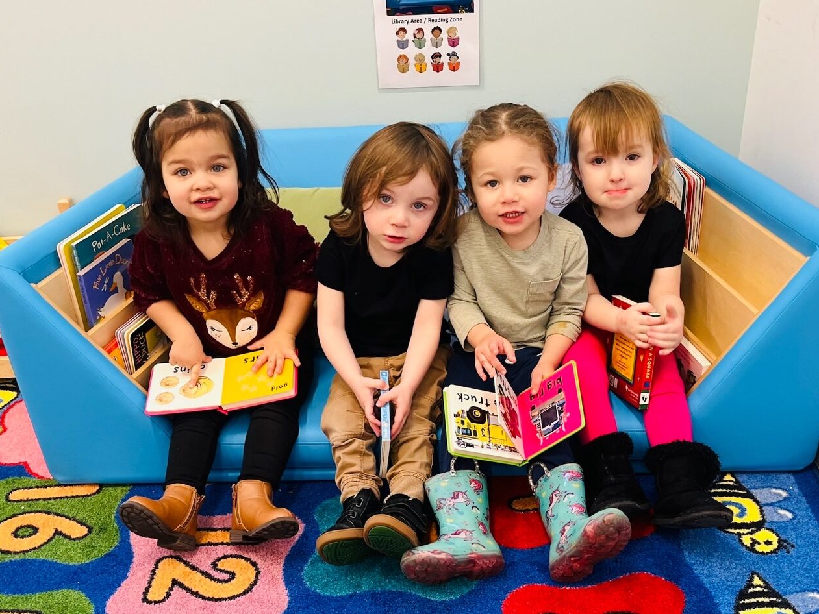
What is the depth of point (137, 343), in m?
1.541
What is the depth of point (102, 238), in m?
1.578
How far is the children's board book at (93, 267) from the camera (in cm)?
147.4
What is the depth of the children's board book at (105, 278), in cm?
155.8
